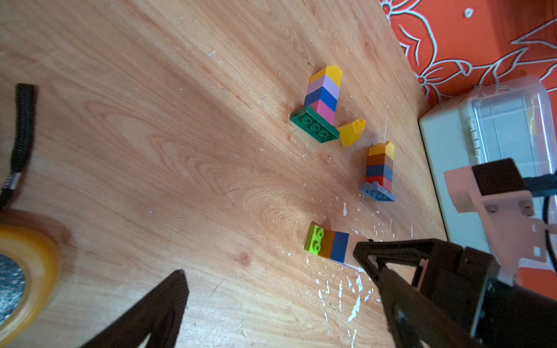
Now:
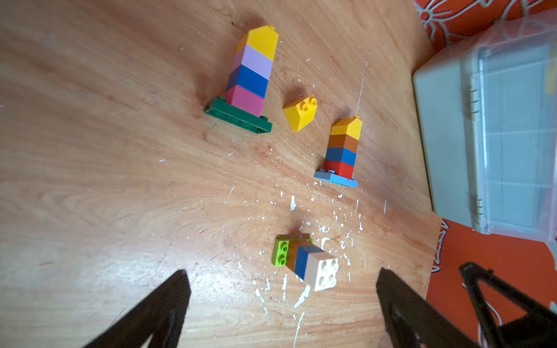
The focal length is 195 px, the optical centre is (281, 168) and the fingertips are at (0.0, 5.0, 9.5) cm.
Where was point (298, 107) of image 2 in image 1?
[353, 125]
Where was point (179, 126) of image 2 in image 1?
[274, 126]
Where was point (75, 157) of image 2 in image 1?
[212, 134]
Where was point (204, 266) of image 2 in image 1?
[282, 252]
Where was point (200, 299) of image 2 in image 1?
[277, 287]
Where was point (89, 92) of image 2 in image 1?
[226, 91]
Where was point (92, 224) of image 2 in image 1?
[214, 190]
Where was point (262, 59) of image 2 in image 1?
[334, 85]
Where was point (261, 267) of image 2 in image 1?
[322, 266]
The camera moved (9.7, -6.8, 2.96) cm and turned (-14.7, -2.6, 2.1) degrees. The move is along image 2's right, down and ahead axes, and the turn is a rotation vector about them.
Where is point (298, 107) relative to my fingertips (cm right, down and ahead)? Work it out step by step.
Same point in image 1: (353, 125)
Lens distortion: small
With the camera's turn undone = (353, 125) rotated by (14.7, 2.6, -2.1) degrees = (368, 63)
Parallax in x = 368 - 298 = 70 px
Pixels from centre = 368 - 281 = 87 px
Depth = (focal length * move right - pixels from centre * move ahead) / parallax = (195 * 9.7 - 87 * 2.96) / 70 = (1891.5 - 257.52) / 70 = 1633.98 / 70 = 23.3 cm
Right of the camera: about 2.1 cm
Down from the camera: about -6.8 cm
Offset = (right, down, depth) - fingertips = (2.1, -6.8, 23.3) - (0.0, 5.0, 9.5) = (2.1, -11.8, 13.8) cm
Between the fingers? no
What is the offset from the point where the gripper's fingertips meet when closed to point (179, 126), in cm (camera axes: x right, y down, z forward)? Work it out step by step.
Same point in image 1: (274, 126)
Lens distortion: small
With the camera's turn undone = (274, 126) rotated by (14.7, 2.6, -2.1) degrees = (280, 69)
Parallax in x = 280 - 179 = 101 px
Pixels from centre = 280 - 281 = -1 px
Depth = (focal length * move right - pixels from centre * move ahead) / parallax = (195 * 9.7 - (-1) * 2.96) / 101 = (1891.5 - (-2.96)) / 101 = 1894.46 / 101 = 18.8 cm
Right of the camera: about -9.9 cm
Down from the camera: about -3.7 cm
Offset = (right, down, depth) - fingertips = (-9.9, -3.7, 18.8) - (0.0, 5.0, 9.5) = (-9.9, -8.7, 9.3) cm
Between the fingers? no
